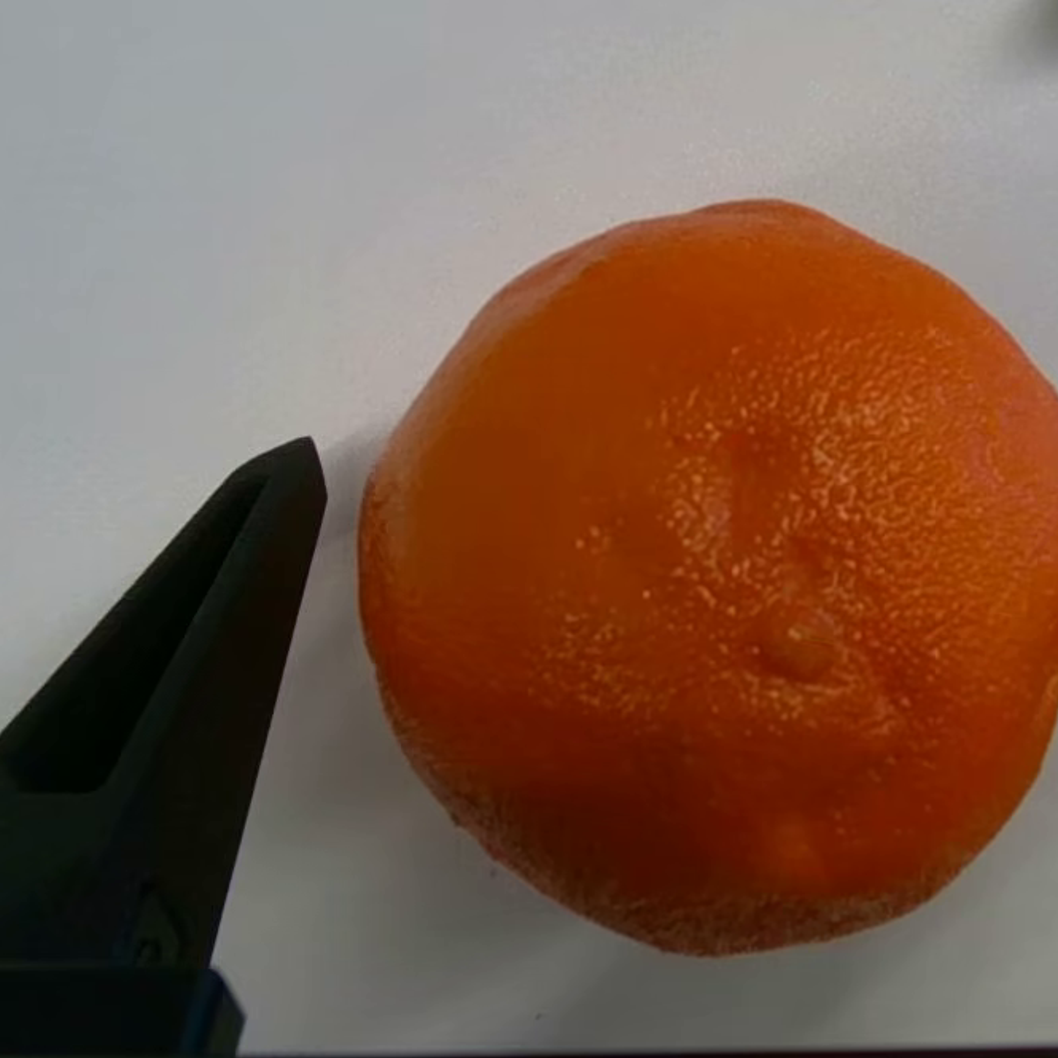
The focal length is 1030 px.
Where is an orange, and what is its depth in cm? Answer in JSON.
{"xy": [726, 503], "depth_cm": 7.7}
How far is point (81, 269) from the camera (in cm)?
13.8
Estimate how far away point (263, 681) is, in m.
0.10
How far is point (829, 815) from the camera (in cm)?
8.0
